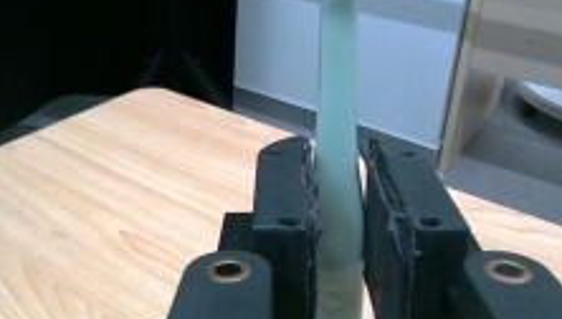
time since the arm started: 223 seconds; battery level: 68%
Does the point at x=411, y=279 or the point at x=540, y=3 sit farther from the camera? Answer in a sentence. Looking at the point at x=411, y=279 and the point at x=540, y=3, the one further back is the point at x=540, y=3.
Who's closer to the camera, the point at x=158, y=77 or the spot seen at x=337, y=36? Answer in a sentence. Of the point at x=158, y=77 and the spot seen at x=337, y=36, the shallower in depth is the spot seen at x=337, y=36.
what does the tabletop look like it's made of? wood, or a wood-look surface
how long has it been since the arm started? 223 seconds
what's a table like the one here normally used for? it's used for putting things on or working at.
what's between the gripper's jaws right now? a long, pale blue-green object
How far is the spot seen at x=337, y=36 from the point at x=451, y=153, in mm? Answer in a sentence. From the spot seen at x=337, y=36 to the point at x=451, y=153 it is 1620 millimeters.
